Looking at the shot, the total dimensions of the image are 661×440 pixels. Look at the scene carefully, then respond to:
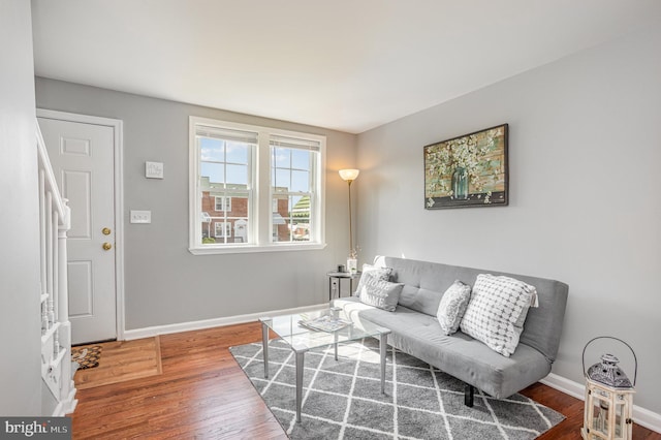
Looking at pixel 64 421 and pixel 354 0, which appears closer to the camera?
pixel 64 421

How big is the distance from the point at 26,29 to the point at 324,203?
3.19 meters

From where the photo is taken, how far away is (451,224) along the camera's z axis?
3178 millimetres

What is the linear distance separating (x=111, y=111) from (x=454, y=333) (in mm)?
3528

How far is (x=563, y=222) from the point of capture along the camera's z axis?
2.36 m

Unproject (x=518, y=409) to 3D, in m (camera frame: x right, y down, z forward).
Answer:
(1.17, 1.18, 2.06)

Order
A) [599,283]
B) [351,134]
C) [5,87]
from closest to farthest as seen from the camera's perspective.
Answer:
[5,87] → [599,283] → [351,134]

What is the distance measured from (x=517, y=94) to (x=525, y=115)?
19cm

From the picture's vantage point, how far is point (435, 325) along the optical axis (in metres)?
2.56

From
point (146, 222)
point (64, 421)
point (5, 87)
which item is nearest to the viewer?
point (5, 87)

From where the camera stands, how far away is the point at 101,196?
306 centimetres

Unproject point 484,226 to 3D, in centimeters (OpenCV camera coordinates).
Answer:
(135, 6, 288)

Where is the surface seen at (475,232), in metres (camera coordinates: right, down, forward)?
(1.30, 0.12, 2.96)

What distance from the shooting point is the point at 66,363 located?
207 centimetres

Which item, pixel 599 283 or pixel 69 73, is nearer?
pixel 599 283

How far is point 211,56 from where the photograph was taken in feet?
7.91

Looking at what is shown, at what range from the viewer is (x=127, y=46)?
7.47ft

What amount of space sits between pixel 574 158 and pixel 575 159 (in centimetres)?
1

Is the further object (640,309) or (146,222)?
(146,222)

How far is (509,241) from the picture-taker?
2695 millimetres

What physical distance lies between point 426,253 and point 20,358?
3.11m

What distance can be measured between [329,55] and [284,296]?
8.86 feet

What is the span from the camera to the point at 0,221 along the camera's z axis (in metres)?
1.06
